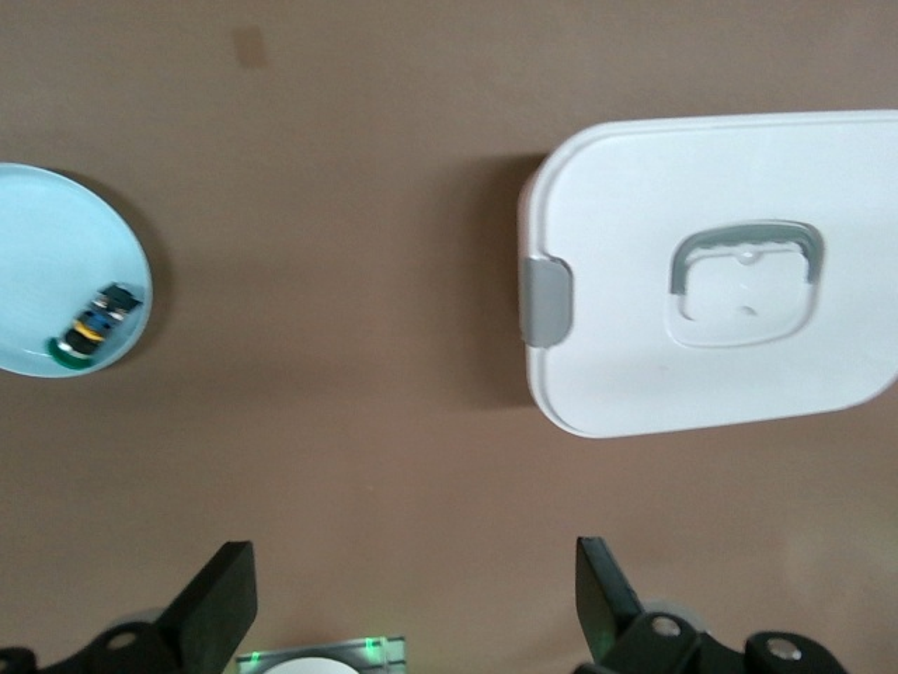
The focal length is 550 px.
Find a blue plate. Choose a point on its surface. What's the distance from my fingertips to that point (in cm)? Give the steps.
Where the fingertips would meet: pixel (419, 548), depth ≈ 16.4 cm
Blue plate: pixel (66, 246), depth ≈ 47.5 cm
Forward = object depth - fingertip depth = 47.5 - 16.4 = 31.1 cm
Right of the fingertips ≈ -33.1 cm
Down from the fingertips ≈ -14.8 cm
Total distance = √(forward² + right² + down²) = √(31.1² + (-33.1)² + (-14.8)²) = 47.8 cm
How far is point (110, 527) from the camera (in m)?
0.569
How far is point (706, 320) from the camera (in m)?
0.421
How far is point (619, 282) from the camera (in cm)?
39.9
